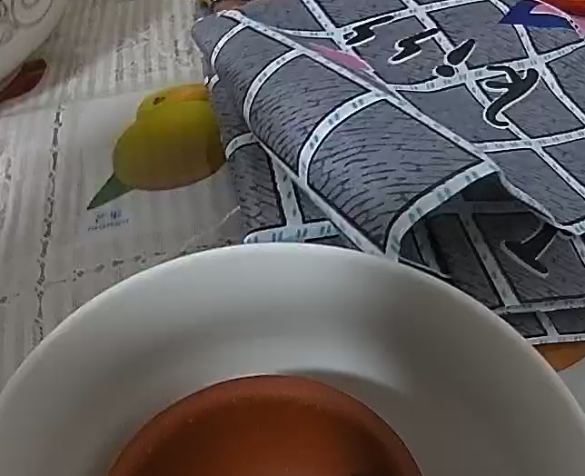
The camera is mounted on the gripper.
Of point (x=46, y=245) and point (x=393, y=331), which one is farther from the camera?
A) point (x=46, y=245) B) point (x=393, y=331)
=> A
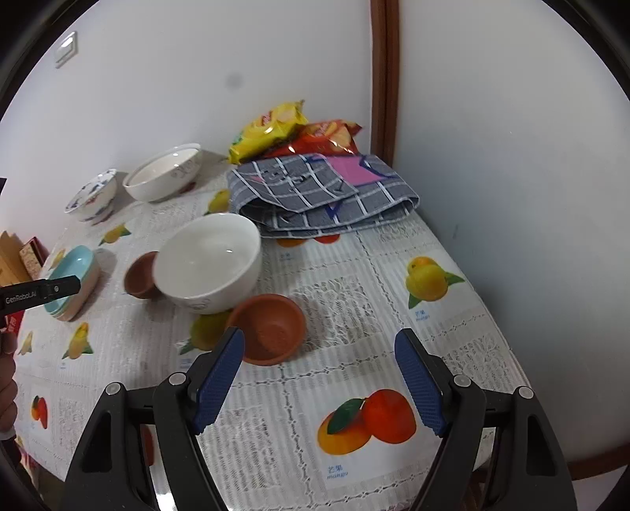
Of point (x=522, y=200) and point (x=248, y=131), which one is farther from the camera?
A) point (x=522, y=200) B) point (x=248, y=131)
=> B
